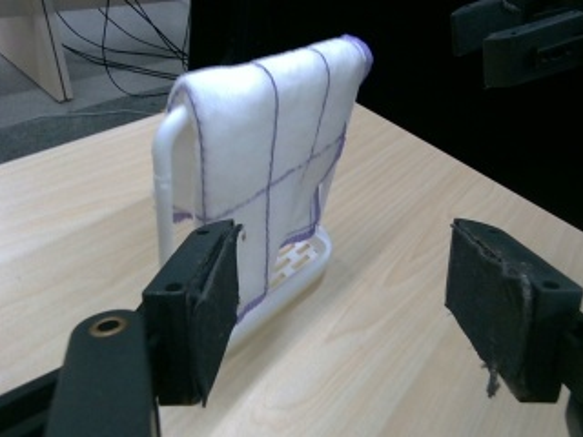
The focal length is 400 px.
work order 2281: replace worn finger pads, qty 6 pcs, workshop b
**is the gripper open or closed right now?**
the gripper is open, with a wide gap between its two fingers.

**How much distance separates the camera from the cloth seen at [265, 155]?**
19.9 centimeters

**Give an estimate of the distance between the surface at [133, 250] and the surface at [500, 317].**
31.9 centimeters

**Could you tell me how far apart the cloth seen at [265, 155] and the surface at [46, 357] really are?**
20.5 centimeters

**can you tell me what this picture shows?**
a white towel with purple lines hangs over a small white rack on a light wooden table, with black gripper fingers in the foreground.

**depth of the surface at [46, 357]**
26.9 centimeters

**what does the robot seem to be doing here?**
handling a towel on a rack

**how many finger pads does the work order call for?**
6 pcs

